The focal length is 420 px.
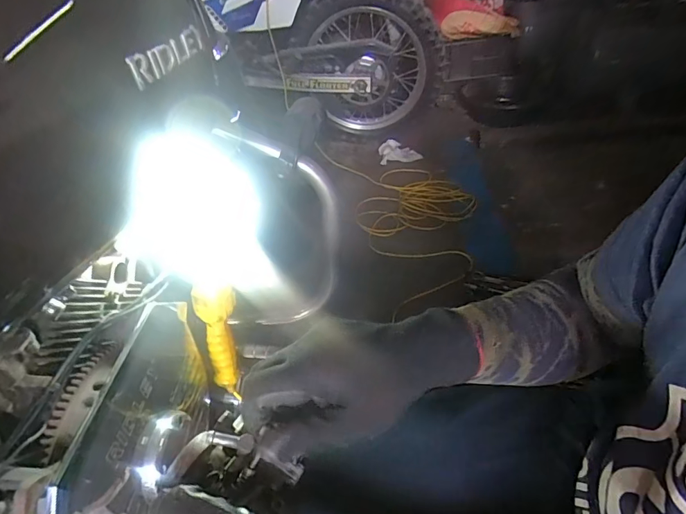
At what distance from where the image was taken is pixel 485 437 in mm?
393

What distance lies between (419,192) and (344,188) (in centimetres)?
27.9

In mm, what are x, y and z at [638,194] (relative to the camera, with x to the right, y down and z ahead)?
(926, -196, 1311)

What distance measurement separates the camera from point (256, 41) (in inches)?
63.39

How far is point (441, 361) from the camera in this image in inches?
12.60

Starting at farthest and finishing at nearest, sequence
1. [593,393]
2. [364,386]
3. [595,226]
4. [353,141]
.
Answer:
[353,141], [595,226], [593,393], [364,386]

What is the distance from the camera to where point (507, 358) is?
347 millimetres

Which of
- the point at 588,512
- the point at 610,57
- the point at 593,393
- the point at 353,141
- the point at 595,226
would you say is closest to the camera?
the point at 588,512

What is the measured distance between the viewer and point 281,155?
628mm

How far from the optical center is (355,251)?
1.261 m

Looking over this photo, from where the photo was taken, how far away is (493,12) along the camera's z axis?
1759 millimetres

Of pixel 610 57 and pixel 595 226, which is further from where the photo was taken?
pixel 610 57

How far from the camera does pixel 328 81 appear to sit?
1665 millimetres

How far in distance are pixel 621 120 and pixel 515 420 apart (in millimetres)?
1596

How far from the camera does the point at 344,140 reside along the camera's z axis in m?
1.921

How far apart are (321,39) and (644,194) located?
1276 mm

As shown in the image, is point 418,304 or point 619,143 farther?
point 619,143

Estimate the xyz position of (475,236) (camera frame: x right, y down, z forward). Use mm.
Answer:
(416, -64, 1311)

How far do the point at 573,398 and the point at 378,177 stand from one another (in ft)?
4.376

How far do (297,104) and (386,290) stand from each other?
2.267ft

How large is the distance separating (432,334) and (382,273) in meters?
0.910

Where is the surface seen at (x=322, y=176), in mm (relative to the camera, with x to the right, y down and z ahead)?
(-32, -127, 657)

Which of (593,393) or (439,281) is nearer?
(593,393)
